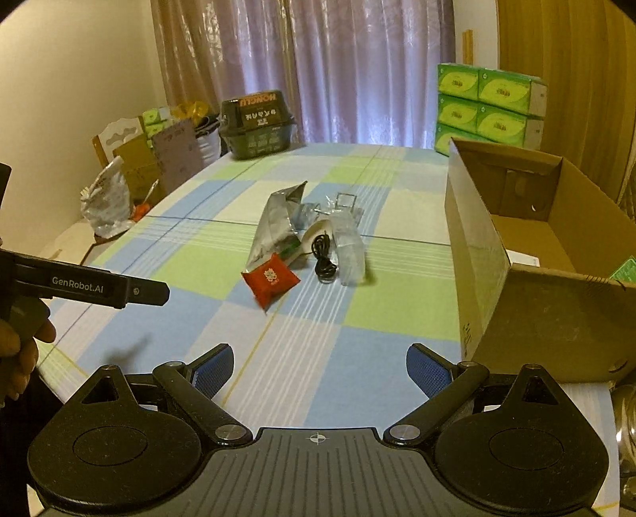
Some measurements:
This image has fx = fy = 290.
Prompt: Roughly how far is the point at x=408, y=261 from the point at x=254, y=306 in the actual scene (cm)? A rough figure will do.
Response: 20

Prompt: What depth does the camera see the point at x=408, y=261 at (cm)? A rough figure will do.
Response: 38

Prompt: Give me the direct distance from the point at x=256, y=381 to the point at x=198, y=257. (Unit: cm) A rough figure will do.
Response: 24

Prompt: For this image, determine the depth of the point at x=109, y=226. (Unit: cm) A rough figure will do.
Response: 103

Prompt: Please compute the straight-line distance between the point at x=109, y=226 and the point at x=221, y=368. (Unit: cm) A rough figure will do.
Response: 127

Prompt: From the camera, how far is the point at x=154, y=117 (cm)? A rough figure will do.
Response: 125

Prompt: Quick one: the point at x=254, y=306 nearer the lens than the point at x=256, y=381? Write 1 for yes and 0 for no.
Response: 0

Prompt: How far away from the viewer does the point at x=221, y=368 sit (cm)? A rough figure will do.
Response: 11

